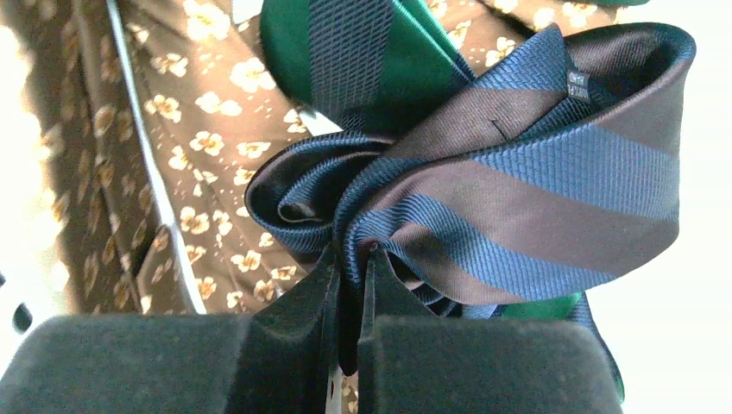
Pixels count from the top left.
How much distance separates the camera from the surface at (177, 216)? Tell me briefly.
166mm.
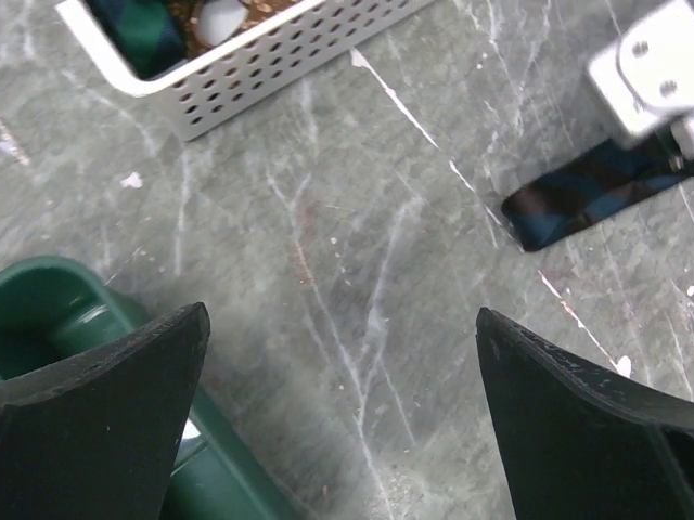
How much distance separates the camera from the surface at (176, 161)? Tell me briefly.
314mm.
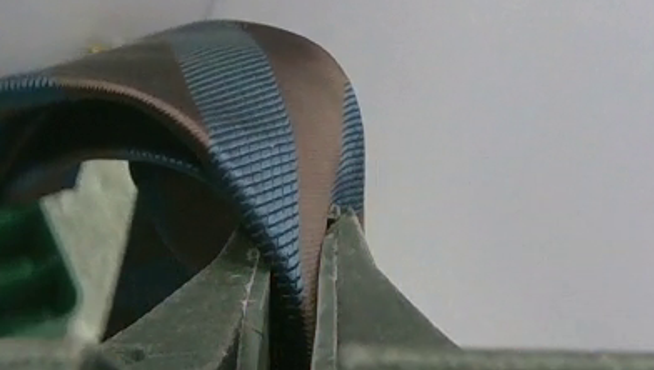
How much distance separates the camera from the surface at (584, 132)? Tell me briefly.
587mm.
